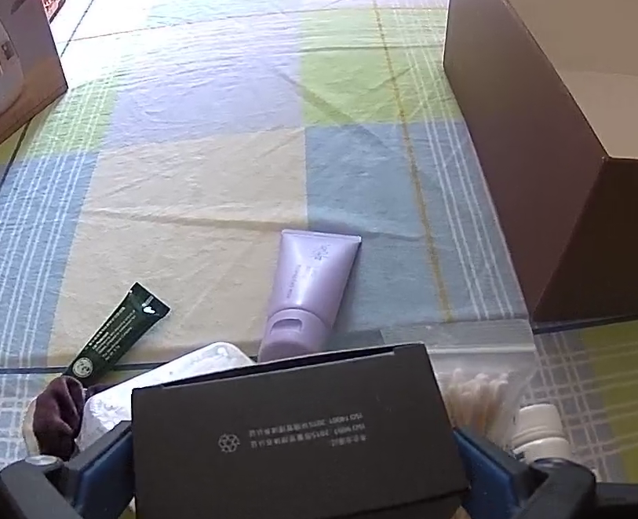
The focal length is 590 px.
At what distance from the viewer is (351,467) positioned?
0.123 metres

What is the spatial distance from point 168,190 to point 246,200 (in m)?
0.053

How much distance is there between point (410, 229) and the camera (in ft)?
1.135

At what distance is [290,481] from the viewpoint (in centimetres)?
12.1

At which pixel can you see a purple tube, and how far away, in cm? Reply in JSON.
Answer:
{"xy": [308, 294], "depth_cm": 28.7}

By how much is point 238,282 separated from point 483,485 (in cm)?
22.4

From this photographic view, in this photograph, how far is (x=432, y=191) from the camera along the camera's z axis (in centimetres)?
36.6

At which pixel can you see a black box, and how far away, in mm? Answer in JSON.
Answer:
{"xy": [297, 459], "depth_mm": 124}

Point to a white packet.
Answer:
[184,370]

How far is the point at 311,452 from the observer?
0.411ft

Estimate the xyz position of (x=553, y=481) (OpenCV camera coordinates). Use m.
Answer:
(0.042, 0.038, 0.092)

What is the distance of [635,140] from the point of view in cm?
39.7

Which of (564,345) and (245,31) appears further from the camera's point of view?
(245,31)

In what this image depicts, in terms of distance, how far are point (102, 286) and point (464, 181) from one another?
9.20 inches

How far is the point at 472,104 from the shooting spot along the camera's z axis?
38.4cm

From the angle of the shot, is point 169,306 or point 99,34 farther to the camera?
point 99,34

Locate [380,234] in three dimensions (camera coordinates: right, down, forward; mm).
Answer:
(36, -15, 344)

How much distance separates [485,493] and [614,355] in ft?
0.720

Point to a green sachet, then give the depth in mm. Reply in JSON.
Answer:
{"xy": [120, 334], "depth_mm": 289}

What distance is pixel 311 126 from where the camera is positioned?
40.4 cm

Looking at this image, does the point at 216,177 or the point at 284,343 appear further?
the point at 216,177
